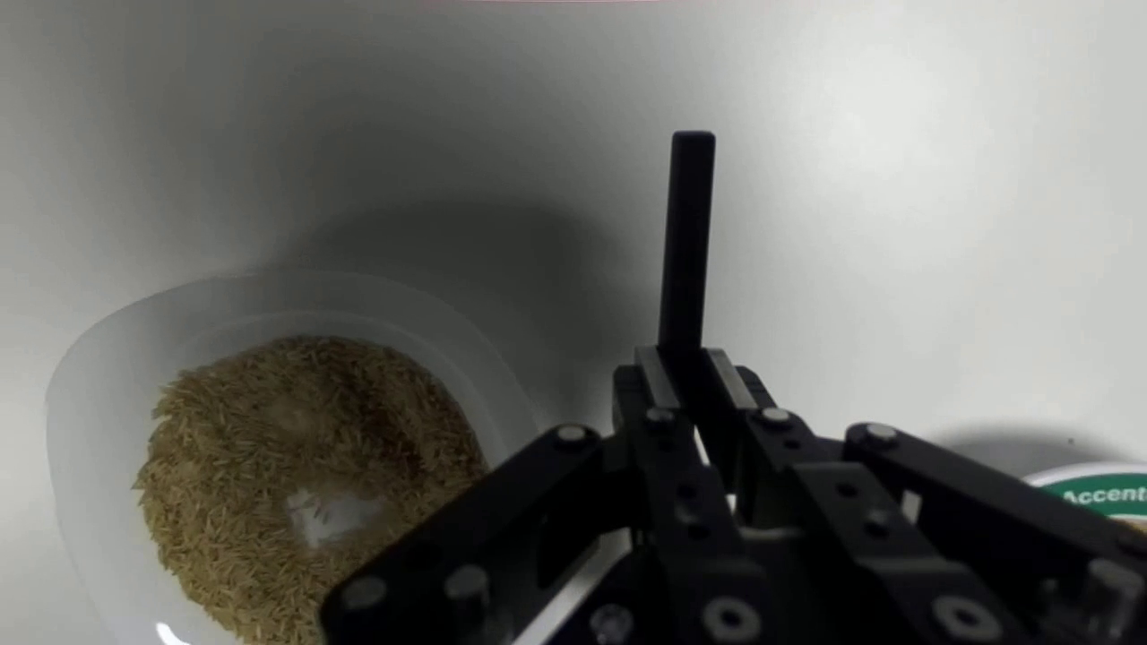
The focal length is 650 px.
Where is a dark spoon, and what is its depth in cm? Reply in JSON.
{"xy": [689, 234], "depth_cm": 15.9}
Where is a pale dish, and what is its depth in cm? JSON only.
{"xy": [99, 448], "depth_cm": 28.6}
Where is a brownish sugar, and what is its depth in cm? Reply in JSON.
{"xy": [234, 467], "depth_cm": 29.3}
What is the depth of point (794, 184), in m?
0.261
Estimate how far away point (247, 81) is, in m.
0.263
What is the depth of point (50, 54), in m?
0.265
